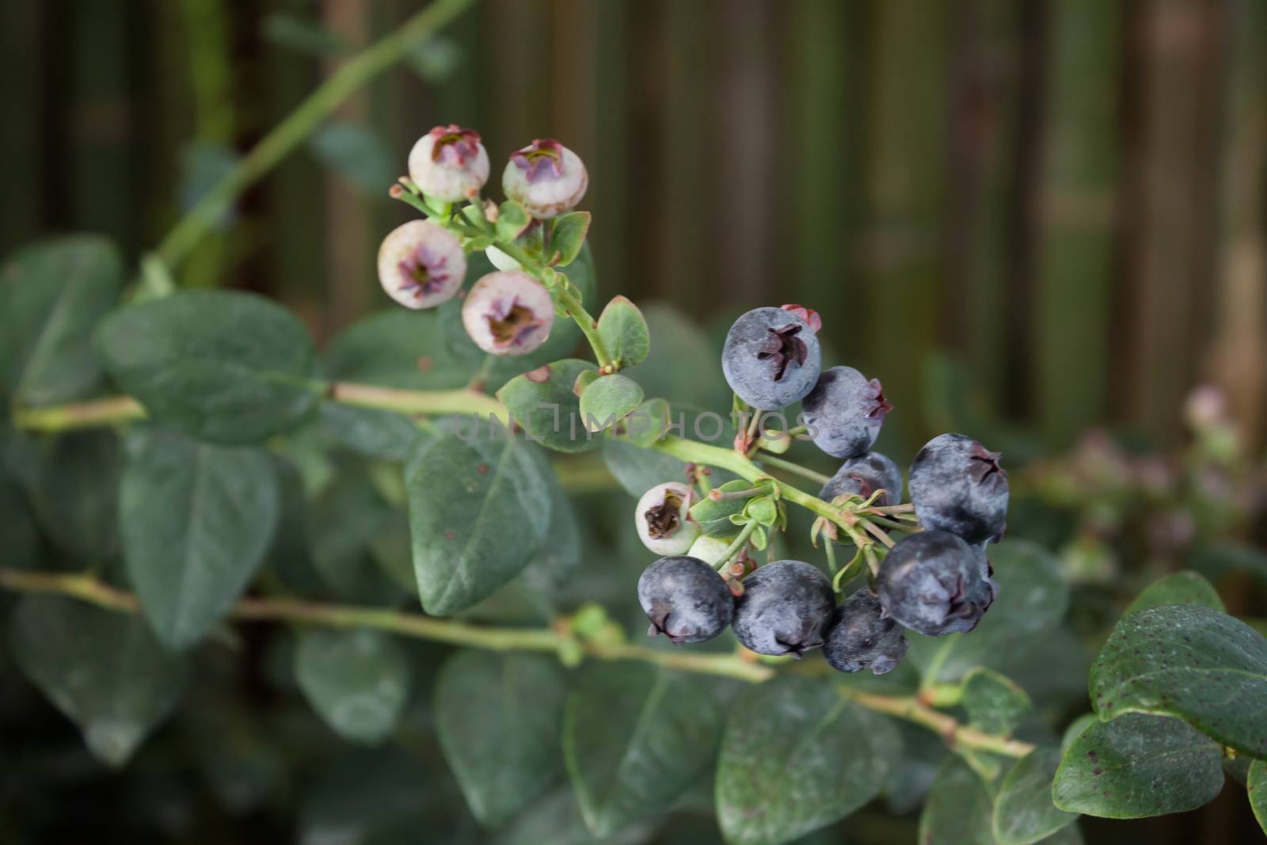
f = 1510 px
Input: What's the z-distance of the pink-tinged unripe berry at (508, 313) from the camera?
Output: 7.5 in
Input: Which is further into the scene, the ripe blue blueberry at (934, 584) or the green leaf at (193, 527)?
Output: The green leaf
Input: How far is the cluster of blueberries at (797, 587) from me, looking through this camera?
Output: 7.4 in
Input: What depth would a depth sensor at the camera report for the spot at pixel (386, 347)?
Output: 10.6 in
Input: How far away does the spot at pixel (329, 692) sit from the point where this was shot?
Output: 11.2 in
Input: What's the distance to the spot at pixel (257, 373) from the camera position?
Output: 10.1 in
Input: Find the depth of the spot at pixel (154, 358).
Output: 9.8 in
